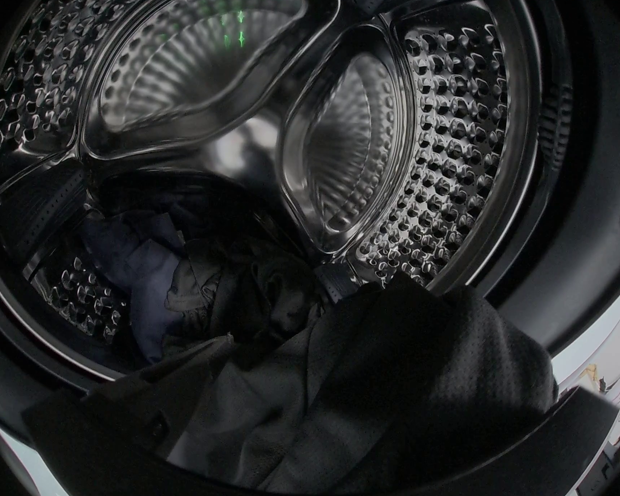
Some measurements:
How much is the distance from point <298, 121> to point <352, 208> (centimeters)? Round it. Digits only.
17
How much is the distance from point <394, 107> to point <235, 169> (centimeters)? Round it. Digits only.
25
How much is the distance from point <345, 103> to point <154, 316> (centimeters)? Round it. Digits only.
32
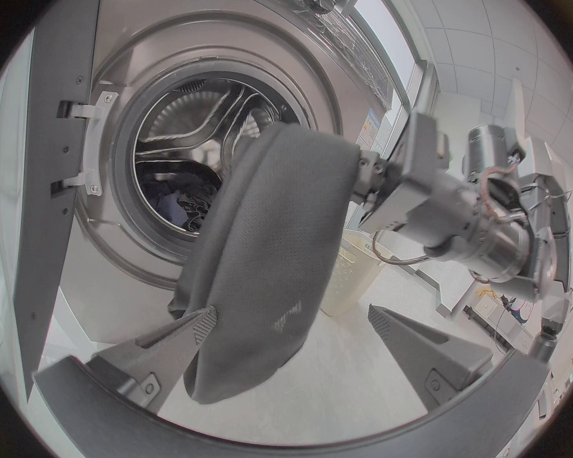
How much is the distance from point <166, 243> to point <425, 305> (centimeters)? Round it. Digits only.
189
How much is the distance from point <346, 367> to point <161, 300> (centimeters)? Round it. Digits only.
62
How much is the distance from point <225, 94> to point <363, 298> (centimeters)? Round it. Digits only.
122
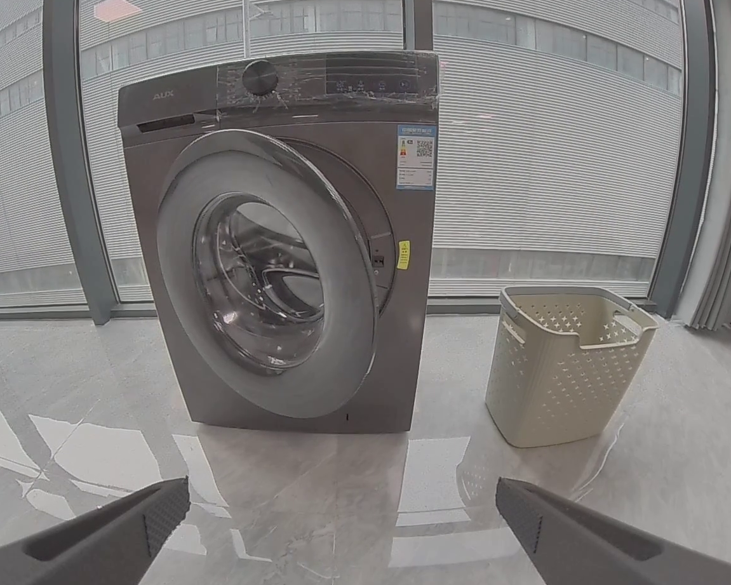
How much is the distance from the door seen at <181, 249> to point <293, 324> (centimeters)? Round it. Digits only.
27
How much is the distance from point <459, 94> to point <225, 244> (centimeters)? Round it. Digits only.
107
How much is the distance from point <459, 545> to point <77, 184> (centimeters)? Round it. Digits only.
186
